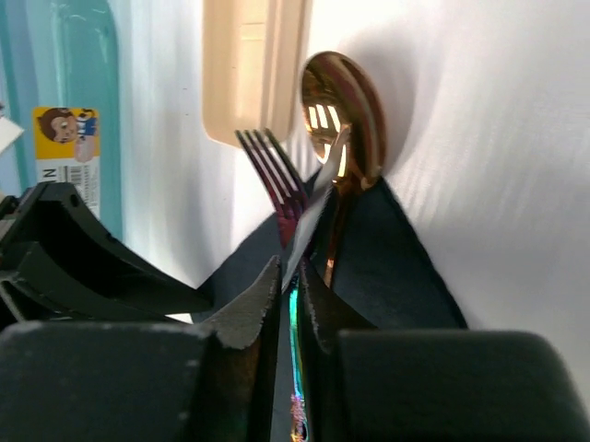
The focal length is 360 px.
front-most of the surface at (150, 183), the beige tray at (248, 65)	The beige tray at (248, 65).
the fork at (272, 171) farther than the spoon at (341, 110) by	4cm.
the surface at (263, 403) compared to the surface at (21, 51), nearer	The surface at (263, 403).
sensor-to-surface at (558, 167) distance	10cm.
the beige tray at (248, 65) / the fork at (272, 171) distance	6cm.
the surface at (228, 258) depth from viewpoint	23cm.
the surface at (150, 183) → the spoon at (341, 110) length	22cm.
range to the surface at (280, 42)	16cm.
